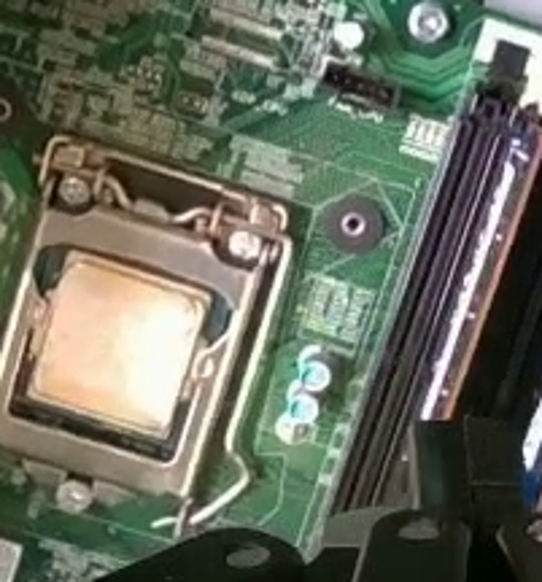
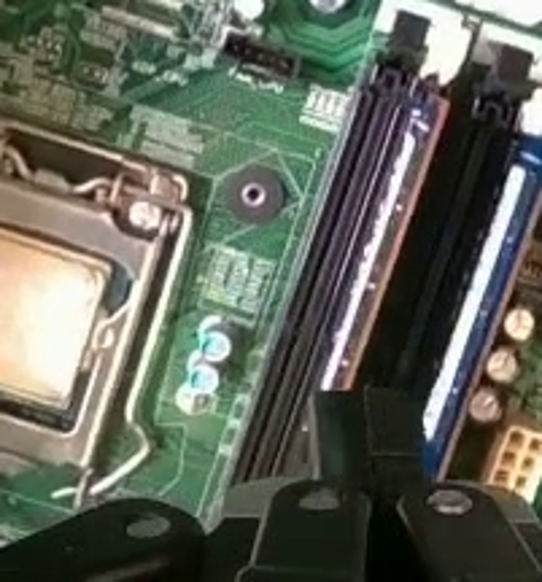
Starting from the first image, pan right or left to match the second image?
Right.
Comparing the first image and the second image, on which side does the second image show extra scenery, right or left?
Right.
